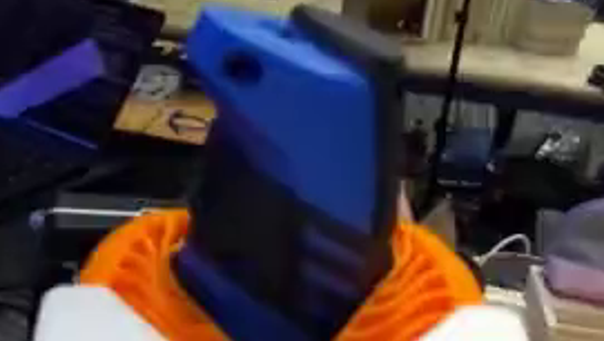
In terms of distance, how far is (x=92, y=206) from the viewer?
28.8cm

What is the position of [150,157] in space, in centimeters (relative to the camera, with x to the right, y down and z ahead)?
(-25.0, -2.2, 133.1)

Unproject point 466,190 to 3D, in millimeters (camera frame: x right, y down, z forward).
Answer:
(523, 63, 2621)

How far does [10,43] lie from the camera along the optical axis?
3.551ft

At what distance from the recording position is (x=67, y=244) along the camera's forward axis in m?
0.277

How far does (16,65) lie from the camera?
1063 mm

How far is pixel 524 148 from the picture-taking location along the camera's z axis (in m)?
2.952

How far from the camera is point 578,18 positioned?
2314mm

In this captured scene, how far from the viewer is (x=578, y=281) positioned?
77.7 centimetres

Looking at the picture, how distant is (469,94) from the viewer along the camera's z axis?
2093 millimetres

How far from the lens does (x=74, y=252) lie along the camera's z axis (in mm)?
278
